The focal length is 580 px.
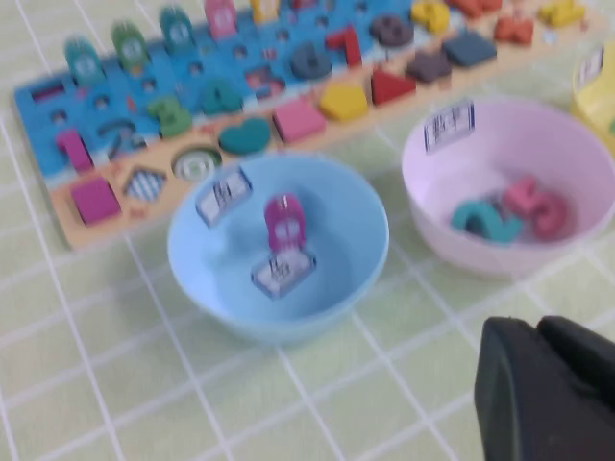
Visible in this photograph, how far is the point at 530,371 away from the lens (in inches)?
3.51

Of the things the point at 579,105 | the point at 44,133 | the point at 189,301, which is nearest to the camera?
the point at 189,301

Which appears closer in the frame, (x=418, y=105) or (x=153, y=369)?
(x=153, y=369)

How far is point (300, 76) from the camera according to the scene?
1.483 feet

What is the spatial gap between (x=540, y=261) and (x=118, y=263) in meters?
0.247

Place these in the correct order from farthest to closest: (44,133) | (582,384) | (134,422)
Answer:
(44,133) > (134,422) > (582,384)

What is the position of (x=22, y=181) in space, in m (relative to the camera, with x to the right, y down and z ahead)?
(-0.198, -0.038, 0.409)

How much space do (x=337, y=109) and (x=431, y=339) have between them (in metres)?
0.184

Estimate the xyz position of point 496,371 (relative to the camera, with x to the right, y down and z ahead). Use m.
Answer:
(0.033, 0.024, 0.104)

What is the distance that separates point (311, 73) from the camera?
449 mm

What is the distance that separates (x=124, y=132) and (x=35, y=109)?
7.8 centimetres

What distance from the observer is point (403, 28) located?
476 mm

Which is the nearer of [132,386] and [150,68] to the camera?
[132,386]

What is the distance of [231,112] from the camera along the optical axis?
43.4cm

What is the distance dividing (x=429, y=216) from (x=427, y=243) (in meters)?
0.041

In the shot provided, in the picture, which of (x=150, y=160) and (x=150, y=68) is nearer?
(x=150, y=160)

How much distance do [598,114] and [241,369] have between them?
29.7cm

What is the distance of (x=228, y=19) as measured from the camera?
1.579 feet

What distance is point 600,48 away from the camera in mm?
402

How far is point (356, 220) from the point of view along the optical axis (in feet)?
1.131

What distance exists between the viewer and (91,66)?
1.487ft

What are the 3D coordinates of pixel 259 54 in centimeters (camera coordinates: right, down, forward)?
(-3.9, -14.7, 47.2)

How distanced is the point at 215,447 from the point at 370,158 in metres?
0.213
